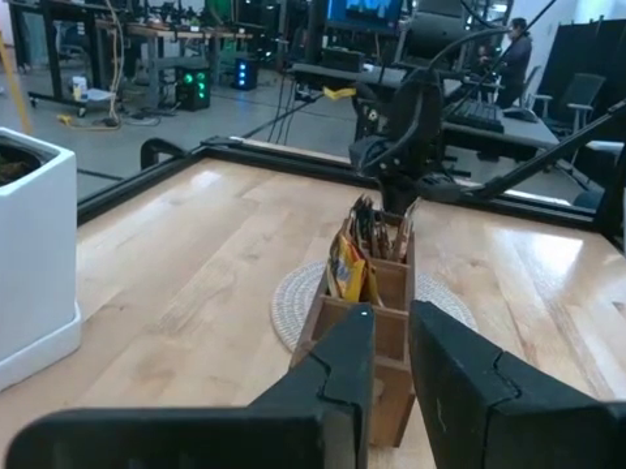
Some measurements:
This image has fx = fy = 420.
Question: What's the camera depth reading for the spot at (228,112)?
Answer: around 4219 mm

Question: How far away does the spot at (256,426) sit from the point where this was shot?
Answer: around 36 mm

Question: Which is closer to the camera if you compare the spot at (133,279) and the spot at (54,91)?
Answer: the spot at (133,279)

Question: I'd like the distance from the camera to the spot at (421,193).
Answer: around 507 mm

Question: distance camera the spot at (141,382)
Answer: around 306 mm

Question: What's the distance to the spot at (12,331) from the camera position?
Answer: around 278 mm

Question: In the actual world, the spot at (421,193) is how far from the spot at (141,382)?
Answer: around 358 mm

